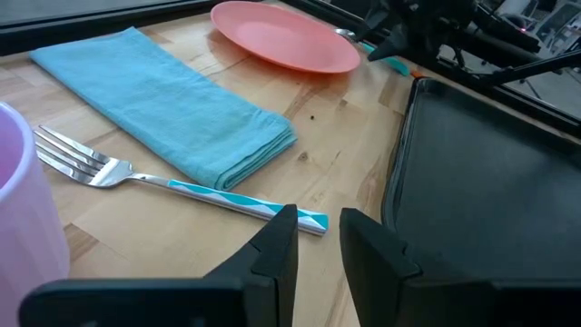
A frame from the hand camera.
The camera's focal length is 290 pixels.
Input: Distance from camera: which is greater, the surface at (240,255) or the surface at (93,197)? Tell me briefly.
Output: The surface at (93,197) is more distant.
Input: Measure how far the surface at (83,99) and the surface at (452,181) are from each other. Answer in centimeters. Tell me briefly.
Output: Roughly 32.0 centimetres.
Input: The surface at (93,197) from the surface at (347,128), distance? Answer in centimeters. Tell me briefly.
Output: approx 21.1 centimetres
